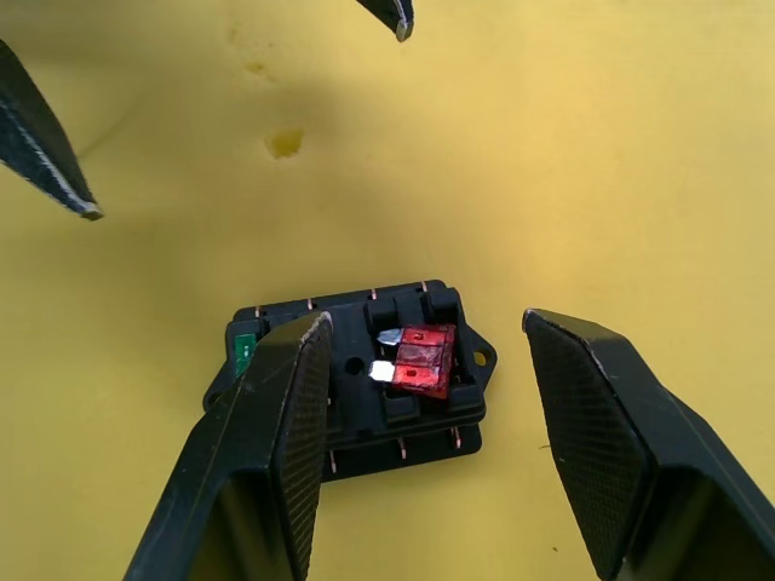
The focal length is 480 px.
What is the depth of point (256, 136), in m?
0.157
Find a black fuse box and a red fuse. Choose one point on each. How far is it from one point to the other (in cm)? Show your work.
Black fuse box: at (383, 429), depth: about 11.4 cm
Red fuse: at (420, 372), depth: about 11.5 cm
Offset across the image: about 1.6 cm
Depth offset = 11.5 - 11.4 = 0.1 cm
Distance = sqrt(offset across the image^2 + depth offset^2) = sqrt(1.6^2 + 0.1^2) = 1.6 cm
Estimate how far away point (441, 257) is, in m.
0.147
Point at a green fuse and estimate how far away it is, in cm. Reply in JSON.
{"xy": [244, 341], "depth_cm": 12.0}
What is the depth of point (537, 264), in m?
0.147
